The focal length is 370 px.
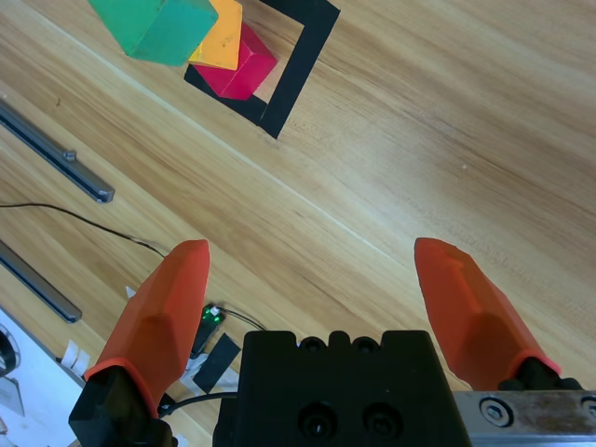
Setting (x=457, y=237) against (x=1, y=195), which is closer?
(x=457, y=237)

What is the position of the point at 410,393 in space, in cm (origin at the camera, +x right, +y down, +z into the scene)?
(2.1, 3.1, 6.9)

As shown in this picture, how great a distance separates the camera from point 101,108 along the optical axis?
1.181 feet

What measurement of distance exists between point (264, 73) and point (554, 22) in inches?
7.36

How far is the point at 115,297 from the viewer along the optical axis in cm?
43.2

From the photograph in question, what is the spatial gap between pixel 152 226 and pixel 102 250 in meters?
0.089

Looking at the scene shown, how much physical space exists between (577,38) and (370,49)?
0.392 feet

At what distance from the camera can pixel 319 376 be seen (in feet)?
0.238

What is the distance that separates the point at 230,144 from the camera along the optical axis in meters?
0.314

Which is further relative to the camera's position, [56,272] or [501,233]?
[56,272]

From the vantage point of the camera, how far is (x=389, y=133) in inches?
10.26

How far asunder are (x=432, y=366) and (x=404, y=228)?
0.210 metres

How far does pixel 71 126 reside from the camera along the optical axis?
384 millimetres

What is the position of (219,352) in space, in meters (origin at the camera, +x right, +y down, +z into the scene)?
(-0.083, 0.128, 0.386)

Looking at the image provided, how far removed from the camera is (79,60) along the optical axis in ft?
1.166

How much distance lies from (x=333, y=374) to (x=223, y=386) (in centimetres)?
36.6

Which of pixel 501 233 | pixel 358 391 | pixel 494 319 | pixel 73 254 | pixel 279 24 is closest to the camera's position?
pixel 358 391

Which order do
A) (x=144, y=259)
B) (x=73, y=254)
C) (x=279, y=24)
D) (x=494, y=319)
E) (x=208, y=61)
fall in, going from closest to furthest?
(x=494, y=319), (x=208, y=61), (x=279, y=24), (x=144, y=259), (x=73, y=254)

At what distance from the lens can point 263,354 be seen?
0.077 m

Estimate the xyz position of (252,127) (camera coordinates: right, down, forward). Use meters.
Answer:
(-0.037, -0.086, 0.301)

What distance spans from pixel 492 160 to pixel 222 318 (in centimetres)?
27.3

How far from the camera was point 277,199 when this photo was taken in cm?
31.1

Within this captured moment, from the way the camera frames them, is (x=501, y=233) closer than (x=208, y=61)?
No
